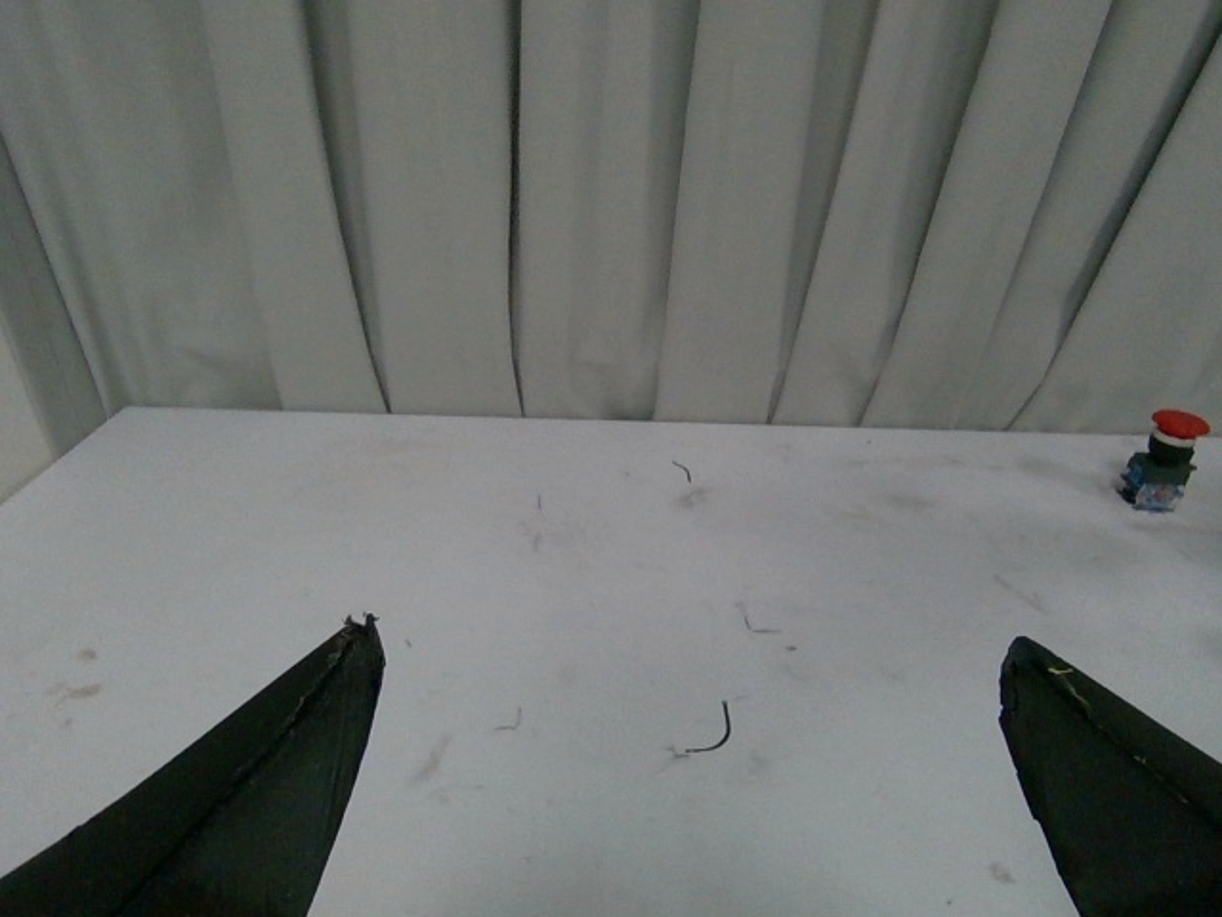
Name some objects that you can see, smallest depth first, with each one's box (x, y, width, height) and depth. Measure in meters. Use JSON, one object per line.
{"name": "gray curtain", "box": [0, 0, 1222, 491], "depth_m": 0.563}
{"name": "red emergency stop button", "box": [1151, 409, 60, 32], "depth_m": 0.578}

